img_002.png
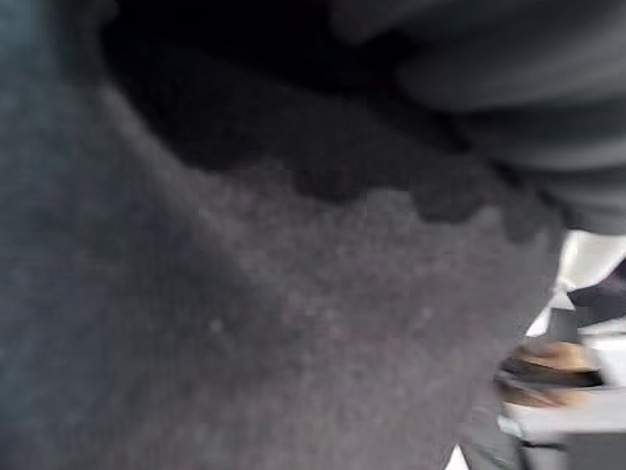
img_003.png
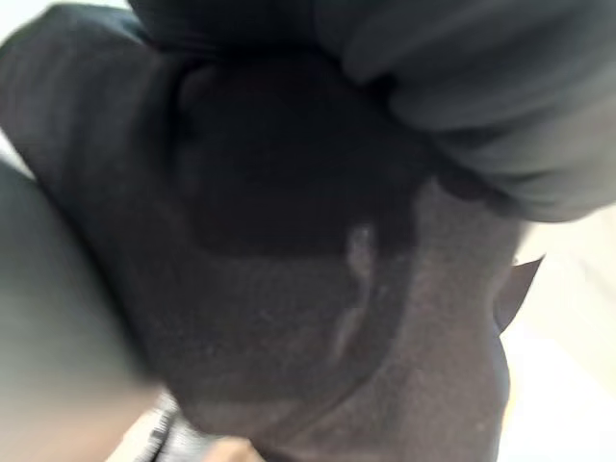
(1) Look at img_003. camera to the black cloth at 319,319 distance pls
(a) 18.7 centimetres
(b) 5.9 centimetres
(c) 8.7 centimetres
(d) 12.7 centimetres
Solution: (b)
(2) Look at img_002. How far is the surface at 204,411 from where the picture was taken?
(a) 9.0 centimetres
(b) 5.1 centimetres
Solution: (a)
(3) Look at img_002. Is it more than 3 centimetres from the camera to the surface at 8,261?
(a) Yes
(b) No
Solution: (a)
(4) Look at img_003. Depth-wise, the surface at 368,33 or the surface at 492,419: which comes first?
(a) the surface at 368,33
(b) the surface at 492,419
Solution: (a)
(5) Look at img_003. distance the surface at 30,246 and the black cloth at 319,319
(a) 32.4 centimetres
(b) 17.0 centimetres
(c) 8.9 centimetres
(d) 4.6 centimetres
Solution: (c)
